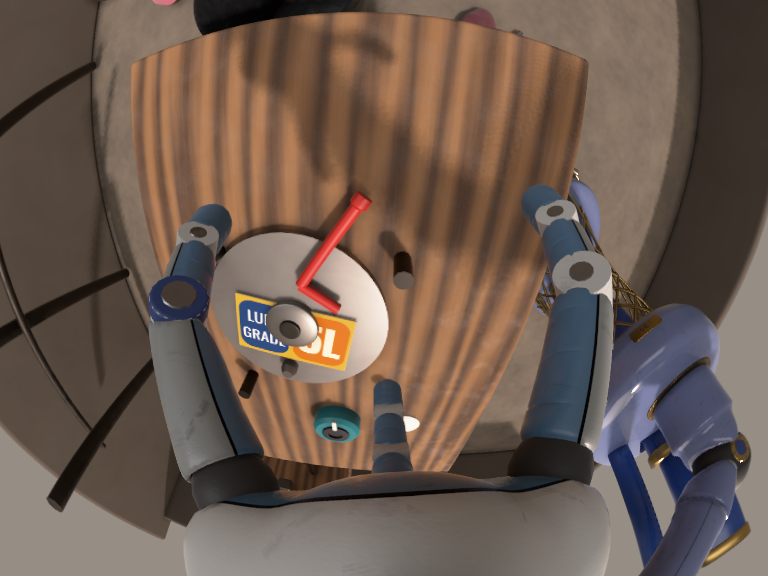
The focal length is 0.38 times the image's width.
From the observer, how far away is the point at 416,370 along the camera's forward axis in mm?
445

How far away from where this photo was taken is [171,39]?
26.04 inches

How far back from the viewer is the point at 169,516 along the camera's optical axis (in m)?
1.296

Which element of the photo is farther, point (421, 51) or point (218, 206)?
point (421, 51)

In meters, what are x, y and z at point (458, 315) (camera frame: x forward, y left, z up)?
(0.385, -0.101, -0.037)

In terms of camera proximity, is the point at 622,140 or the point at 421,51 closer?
the point at 421,51

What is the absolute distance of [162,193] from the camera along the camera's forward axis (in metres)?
0.296

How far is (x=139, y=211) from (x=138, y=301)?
65.2cm

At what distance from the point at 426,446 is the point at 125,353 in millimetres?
1841

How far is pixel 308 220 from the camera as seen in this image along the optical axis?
32.0 cm

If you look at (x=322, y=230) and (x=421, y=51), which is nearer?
(x=421, y=51)

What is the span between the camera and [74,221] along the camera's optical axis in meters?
0.835

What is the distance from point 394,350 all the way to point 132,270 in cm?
174.4

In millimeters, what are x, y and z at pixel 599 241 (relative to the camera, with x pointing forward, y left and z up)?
(1111, -1027, 221)

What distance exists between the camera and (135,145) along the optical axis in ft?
0.842

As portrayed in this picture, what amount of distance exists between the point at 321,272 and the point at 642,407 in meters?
0.542

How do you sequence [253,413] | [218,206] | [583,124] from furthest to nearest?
1. [583,124]
2. [253,413]
3. [218,206]

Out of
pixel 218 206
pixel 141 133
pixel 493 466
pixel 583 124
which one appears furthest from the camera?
pixel 493 466

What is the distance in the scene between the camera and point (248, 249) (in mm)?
327

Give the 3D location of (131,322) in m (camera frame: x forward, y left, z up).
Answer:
(1.345, 1.597, -0.218)

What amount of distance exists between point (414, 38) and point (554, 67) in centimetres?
15.3

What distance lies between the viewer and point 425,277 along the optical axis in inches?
13.98

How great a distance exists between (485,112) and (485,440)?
93.57 inches
